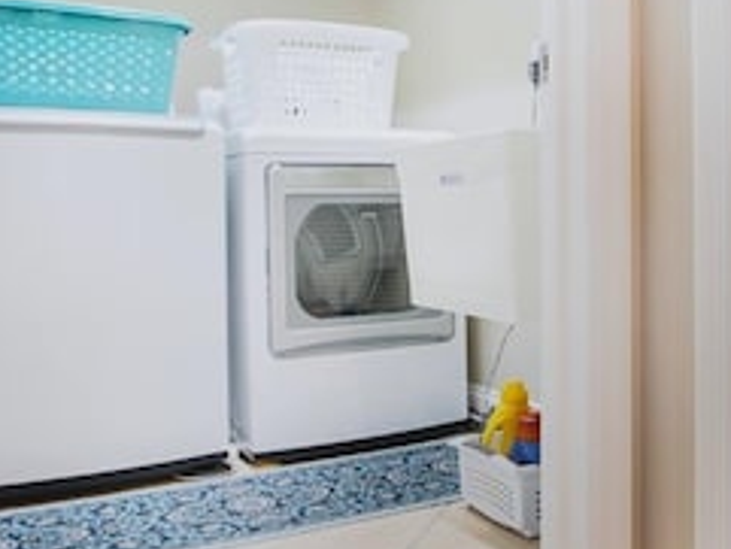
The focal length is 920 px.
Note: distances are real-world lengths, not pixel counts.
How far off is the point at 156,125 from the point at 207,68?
2.81 ft

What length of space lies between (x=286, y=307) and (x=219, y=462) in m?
0.41

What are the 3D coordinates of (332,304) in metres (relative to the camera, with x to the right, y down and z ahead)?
(-0.07, 0.07, 2.49)

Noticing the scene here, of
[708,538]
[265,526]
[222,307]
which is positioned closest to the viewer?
[708,538]

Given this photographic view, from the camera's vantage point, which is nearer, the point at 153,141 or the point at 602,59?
the point at 602,59

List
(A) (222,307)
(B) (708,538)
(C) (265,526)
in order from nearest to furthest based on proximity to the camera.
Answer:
(B) (708,538)
(C) (265,526)
(A) (222,307)

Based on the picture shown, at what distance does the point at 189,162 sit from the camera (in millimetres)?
2336

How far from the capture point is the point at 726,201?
3.38 feet

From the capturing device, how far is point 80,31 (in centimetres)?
227

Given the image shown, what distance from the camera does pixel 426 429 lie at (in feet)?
8.52

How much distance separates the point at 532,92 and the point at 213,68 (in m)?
1.20

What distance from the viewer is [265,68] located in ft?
8.12

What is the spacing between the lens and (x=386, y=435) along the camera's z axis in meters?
2.54

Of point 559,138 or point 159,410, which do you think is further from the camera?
point 159,410

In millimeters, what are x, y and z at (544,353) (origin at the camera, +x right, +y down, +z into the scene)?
(254, 109, 1265)

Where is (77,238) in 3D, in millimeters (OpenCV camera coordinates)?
(-625, -90, 2249)

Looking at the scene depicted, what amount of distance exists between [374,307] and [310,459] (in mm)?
421

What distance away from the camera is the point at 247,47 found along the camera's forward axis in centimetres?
248

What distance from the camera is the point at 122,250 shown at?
89.9 inches

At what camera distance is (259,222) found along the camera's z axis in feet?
7.88

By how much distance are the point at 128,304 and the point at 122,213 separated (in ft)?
0.69

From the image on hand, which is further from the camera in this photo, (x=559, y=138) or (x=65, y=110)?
(x=65, y=110)

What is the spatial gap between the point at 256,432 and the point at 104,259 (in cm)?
56
